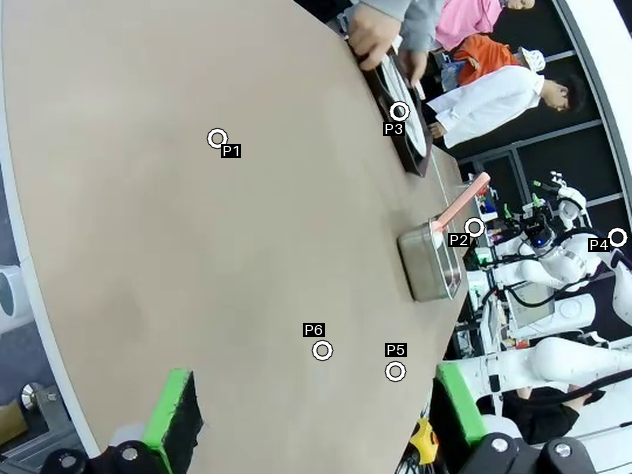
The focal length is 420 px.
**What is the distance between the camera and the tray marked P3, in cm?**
79.3 cm

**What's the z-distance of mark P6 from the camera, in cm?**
34.4 cm

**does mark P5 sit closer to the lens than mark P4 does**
Yes

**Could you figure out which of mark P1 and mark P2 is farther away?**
Mark P2

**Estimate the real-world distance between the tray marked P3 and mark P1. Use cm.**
57.5 cm

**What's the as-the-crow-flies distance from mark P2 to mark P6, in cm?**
284.3 cm

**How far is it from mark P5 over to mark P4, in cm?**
432.3 cm

